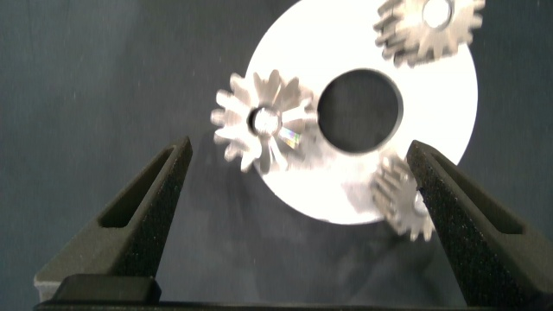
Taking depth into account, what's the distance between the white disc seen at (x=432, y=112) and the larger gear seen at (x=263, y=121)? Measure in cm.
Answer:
Around 10.2 cm
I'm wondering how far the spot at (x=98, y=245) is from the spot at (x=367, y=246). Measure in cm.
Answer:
Around 16.5 cm
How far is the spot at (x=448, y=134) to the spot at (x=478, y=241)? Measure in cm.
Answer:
Around 10.6 cm
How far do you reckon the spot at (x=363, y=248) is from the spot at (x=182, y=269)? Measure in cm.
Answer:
Around 12.3 cm
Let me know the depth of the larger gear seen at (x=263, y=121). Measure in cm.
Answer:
Around 13.5 cm
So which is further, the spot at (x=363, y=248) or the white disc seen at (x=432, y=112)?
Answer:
The spot at (x=363, y=248)
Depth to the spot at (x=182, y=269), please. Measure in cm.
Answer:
Around 18.9 cm
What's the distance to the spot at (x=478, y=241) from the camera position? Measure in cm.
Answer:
Around 7.9 cm
